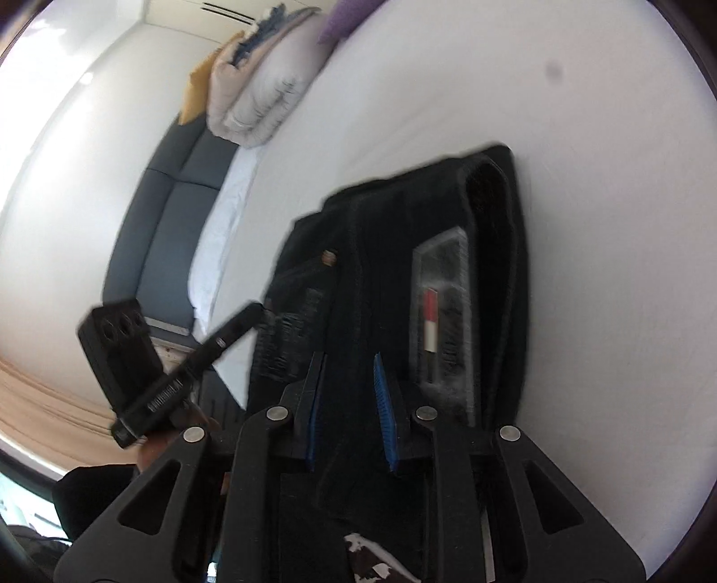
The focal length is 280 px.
For the log: distance between the point at <218, 181> and the point at <543, 234>? I need it in cm. A rough figure will do.
=> 185 cm
The point at <368, 138> is how far from the camera? I need it in cm. A rough figure will do.
=> 31 cm
Estimate how far from the lens the point at <443, 92> is. I need it in cm. A rough figure will do.
=> 21 cm
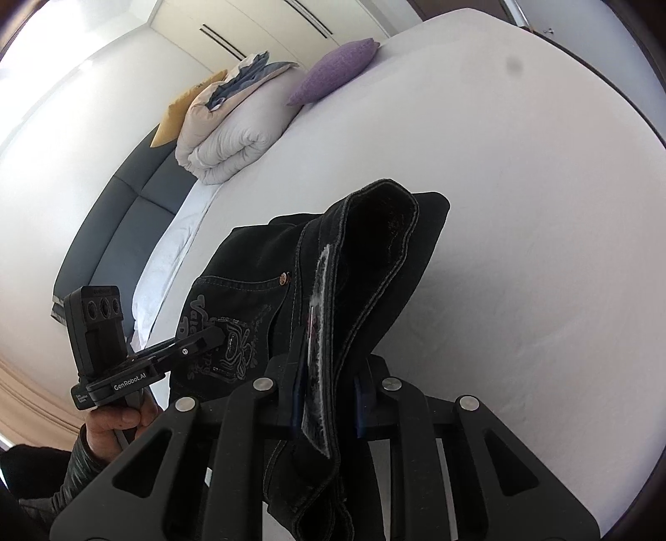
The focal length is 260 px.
For the log: distance between the point at <146, 136> and the point at <418, 155>? I need it in cm. A rough figure will do.
=> 204 cm
The point at <146, 136> is how far from the camera? I need it in cm. A rough figure will do.
=> 141 cm
Estimate how far from the lens the point at <461, 147> is. I need it in cm. A rough figure will do.
=> 27 cm
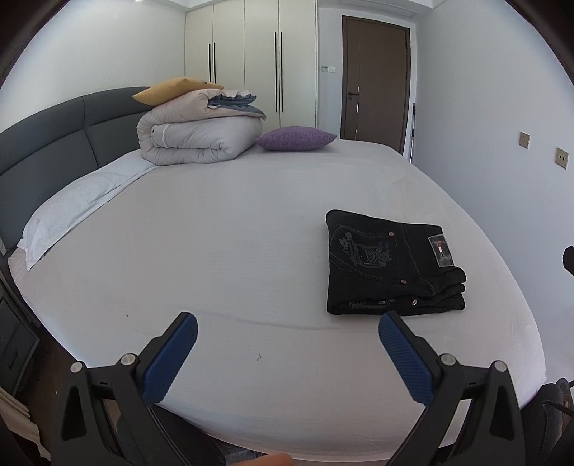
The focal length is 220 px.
For the log: distance between the point at <401, 126> and the point at <318, 211>? I need it in cm. A rough figure will do.
=> 295 cm
The point at <158, 211> is how far from the camera? I need it in cm. A rough figure will do.
=> 61 cm
Estimate how far from the lens the point at <401, 126> is. I need it in cm. A rough figure will do.
=> 246 cm
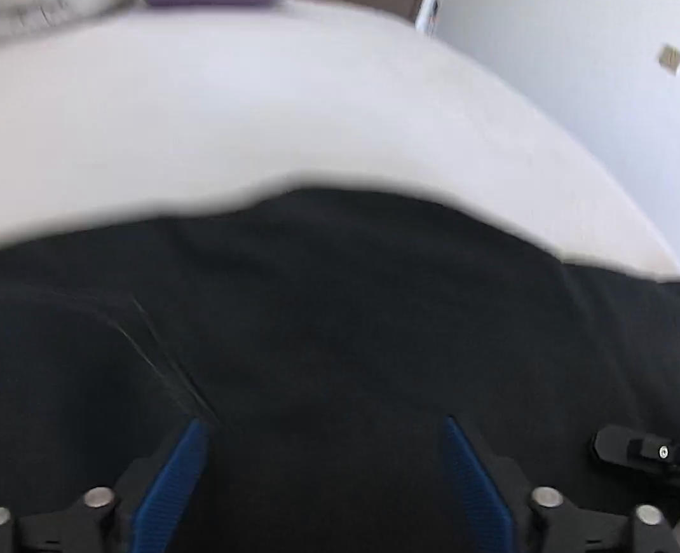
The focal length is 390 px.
For the log: distance between the point at <390, 435> and the point at <496, 81>? I need it in cm. A rough figure will do.
=> 83 cm
The point at <496, 81> is how far from the camera? I need it in cm. A rough figure will do.
=> 73 cm
Estimate how far from the lens the point at <383, 9> is. I need it in cm. A rough figure will do.
=> 253 cm
